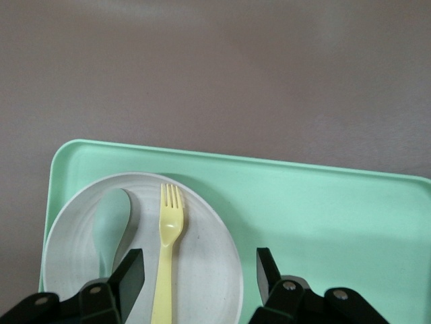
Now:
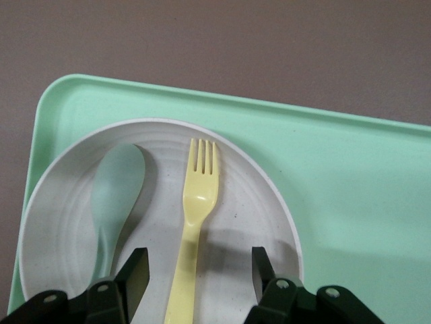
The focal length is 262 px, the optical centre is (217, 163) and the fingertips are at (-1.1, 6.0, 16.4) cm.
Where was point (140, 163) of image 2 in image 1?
[126, 202]
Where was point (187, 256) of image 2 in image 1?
[164, 268]
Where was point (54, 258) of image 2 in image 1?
[68, 276]
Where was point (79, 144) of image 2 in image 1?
[82, 192]
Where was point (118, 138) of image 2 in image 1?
[110, 185]
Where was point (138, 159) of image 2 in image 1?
[125, 200]
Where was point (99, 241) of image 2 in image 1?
[100, 261]
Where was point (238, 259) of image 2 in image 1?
[202, 269]
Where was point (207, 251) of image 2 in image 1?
[180, 264]
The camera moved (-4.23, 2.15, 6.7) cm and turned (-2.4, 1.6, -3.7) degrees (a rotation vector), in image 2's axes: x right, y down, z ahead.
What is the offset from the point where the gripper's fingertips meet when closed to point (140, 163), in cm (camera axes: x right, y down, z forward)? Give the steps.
Match in image 1: (126, 202)
Lens distortion: small
With the camera's turn undone = (126, 202) rotated by (2.4, -1.6, 3.7) degrees = (116, 185)
Disparity in x = 116 - 140 = -24 px
Pixels from centre = 116 - 217 = -101 px
Depth = (focal length × move right - pixels from centre × move ahead) / disparity = (262 × (-4.23) - (-101) × 6.7) / (-24) = (-1108.26 - (-676.7)) / (-24) = -431.56 / (-24) = 18.0 cm
Right of the camera = (x - centre x) × depth / focal length = (140 - 217) × 18.0 / 262 = -5.3 cm
Down from the camera = (y - centre y) × depth / focal length = (163 - 163) × 18.0 / 262 = 0.0 cm
Offset = (right, down, depth) - fingertips = (-5.3, 0.0, 18.0) - (-1.1, 6.0, 16.4) = (-4.2, -6.0, 1.6) cm
Would the fingertips close on that exact spot? no
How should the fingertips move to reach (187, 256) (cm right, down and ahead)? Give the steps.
Match in image 1: (164, 268)
Lens distortion: small
With the camera's turn undone = (164, 268) rotated by (2.4, -1.6, 3.7) degrees = (151, 252)
Disparity in x = 151 - 187 = -36 px
Pixels from centre = 151 - 217 = -66 px
Depth = (focal length × move right - pixels from centre × move ahead) / disparity = (262 × (-4.23) - (-66) × 6.7) / (-36) = (-1108.26 - (-442.2)) / (-36) = -666.06 / (-36) = 18.5 cm
Right of the camera = (x - centre x) × depth / focal length = (187 - 217) × 18.5 / 262 = -2.1 cm
Down from the camera = (y - centre y) × depth / focal length = (256 - 163) × 18.5 / 262 = 6.6 cm
Offset = (right, down, depth) - fingertips = (-2.1, 6.6, 18.5) - (-1.1, 6.0, 16.4) = (-1.0, 0.6, 2.1) cm
Would the fingertips close on that exact spot? no
